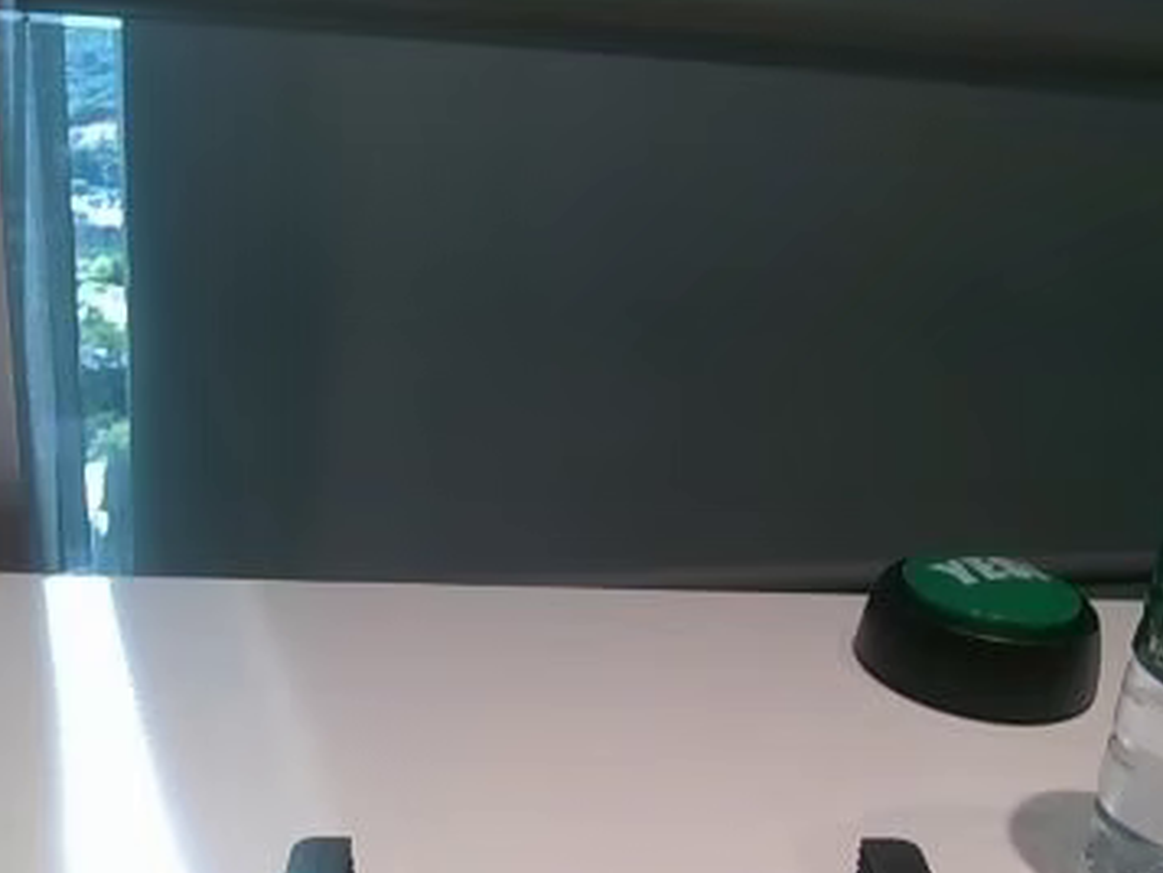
Would the green push button go between two walls 0.04 m apart? no
The green push button — depth (m)? 0.441 m or so.
